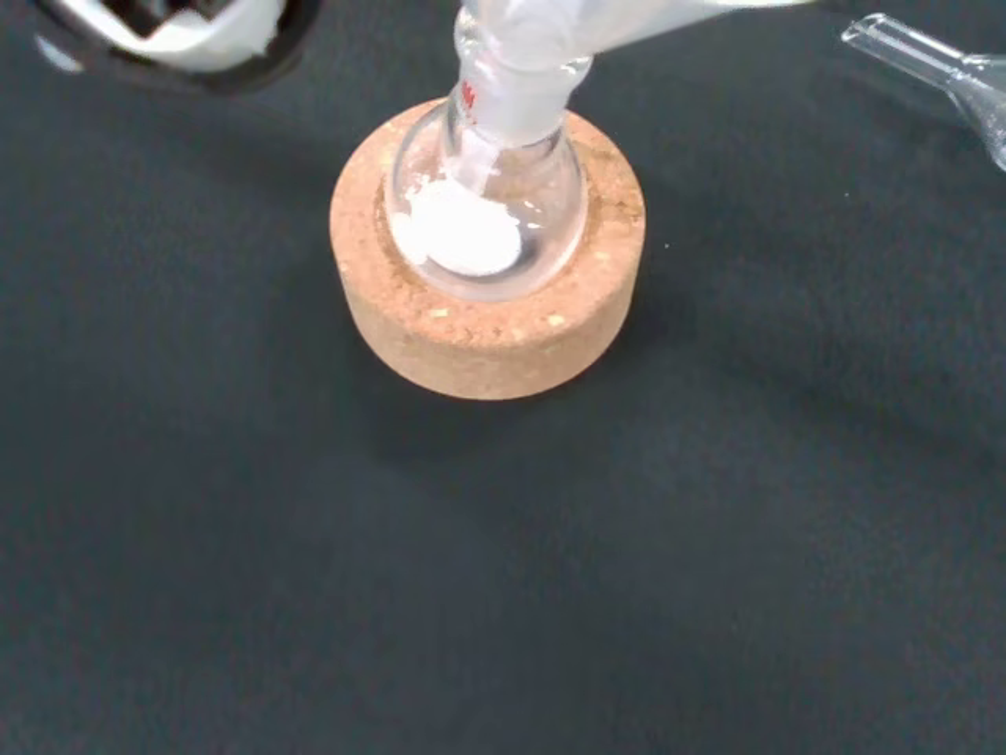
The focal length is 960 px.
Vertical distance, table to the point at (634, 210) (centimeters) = 2.9
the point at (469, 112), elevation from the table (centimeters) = 6.9
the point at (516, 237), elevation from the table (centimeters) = 3.4
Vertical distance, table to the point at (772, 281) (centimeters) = 0.0
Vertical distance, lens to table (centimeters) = 22.1
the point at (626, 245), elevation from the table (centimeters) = 2.8
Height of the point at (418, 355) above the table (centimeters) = 1.6
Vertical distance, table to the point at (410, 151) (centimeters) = 4.1
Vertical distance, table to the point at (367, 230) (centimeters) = 2.8
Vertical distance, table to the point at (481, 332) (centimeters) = 2.8
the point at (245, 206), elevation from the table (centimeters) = 0.0
